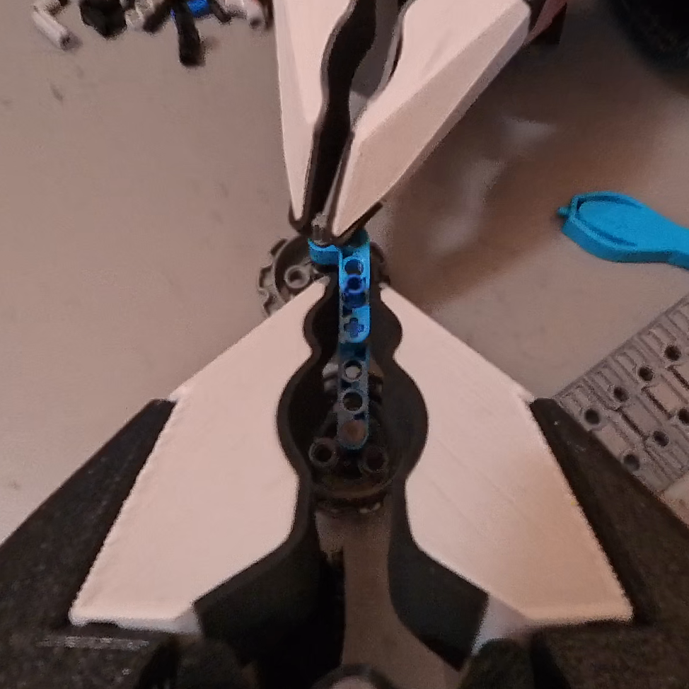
> How far off is the blue holed beam seen at (353,325) from whoever took this picture?
A. 7.5 inches B. 5.4 inches
B.
> What depth would a depth sensor at the camera report for the point at (495,148)?
A. 18.7 inches B. 8.8 inches C. 4.2 inches
B.
> I'd like the distance from the camera to the point at (127,247).
A. 13.1 inches B. 7.5 inches
B.
> distance camera the point at (312,151)
A. 5.2 inches B. 2.7 inches
A.
